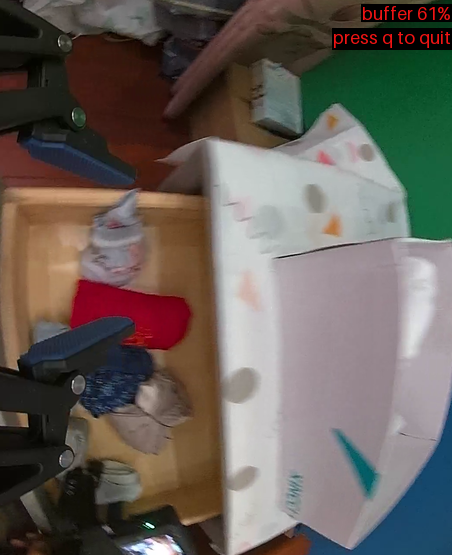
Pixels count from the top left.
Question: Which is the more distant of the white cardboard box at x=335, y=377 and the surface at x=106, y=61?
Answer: the surface at x=106, y=61

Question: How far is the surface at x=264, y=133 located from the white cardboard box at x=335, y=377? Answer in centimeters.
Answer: 53.6 cm

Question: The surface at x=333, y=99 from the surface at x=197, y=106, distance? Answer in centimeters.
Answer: 36.3 cm

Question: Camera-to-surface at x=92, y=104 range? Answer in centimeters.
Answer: 53.6 cm

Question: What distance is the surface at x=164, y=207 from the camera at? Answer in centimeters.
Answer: 24.7 cm

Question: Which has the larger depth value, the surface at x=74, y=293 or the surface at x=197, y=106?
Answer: the surface at x=197, y=106

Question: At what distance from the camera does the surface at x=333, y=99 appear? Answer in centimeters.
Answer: 48.5 cm

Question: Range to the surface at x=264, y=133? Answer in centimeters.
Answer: 53.7 cm

